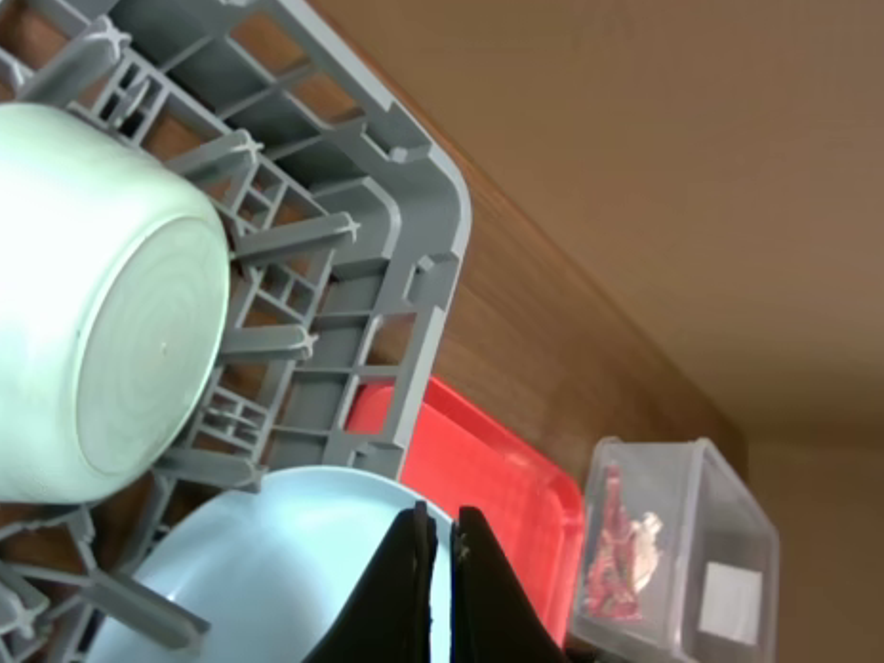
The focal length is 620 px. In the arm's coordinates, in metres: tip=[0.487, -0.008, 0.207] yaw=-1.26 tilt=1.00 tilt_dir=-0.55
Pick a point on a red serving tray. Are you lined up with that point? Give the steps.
Red serving tray: pixel (471, 463)
Spot straight below the gripper: (113, 471)
Gap right in the picture ≈ 0.289 m
Gap up in the picture ≈ -0.026 m
Picture right, in the arm's axes = (cos(yaw), sin(yaw)) = (cos(-1.26), sin(-1.26)) = (0.306, -0.952)
Picture up, in the arm's axes = (-sin(yaw), cos(yaw)) = (0.952, 0.306)
Move = gap right × picture right + gap up × picture up = 0.289 × (0.306, -0.952) + (-0.026) × (0.952, 0.306) = (0.064, -0.283) m
New position = tip + move = (0.487, -0.008) + (0.064, -0.283) = (0.551, -0.291) m
Distance to move = √(0.064² + (-0.283)²) = 0.290 m
Lined up (within 0.02 m)? 0.290 ≥ 0.02, so no
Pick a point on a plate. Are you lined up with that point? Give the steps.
Plate: pixel (260, 564)
Spot straight below the gripper: (113, 471)
Gap right in the picture ≈ 0.072 m
Gap up in the picture ≈ -0.045 m
Picture right, in the arm's axes = (cos(yaw), sin(yaw)) = (cos(-1.26), sin(-1.26)) = (0.306, -0.952)
Picture up, in the arm's axes = (-sin(yaw), cos(yaw)) = (0.952, 0.306)
Move = gap right × picture right + gap up × picture up = 0.072 × (0.306, -0.952) + (-0.045) × (0.952, 0.306) = (-0.021, -0.082) m
New position = tip + move = (0.487, -0.008) + (-0.021, -0.082) = (0.466, -0.090) m
Distance to move = √((-0.021)² + (-0.082)²) = 0.085 m
Lined up (within 0.02 m)? 0.085 ≥ 0.02, so no
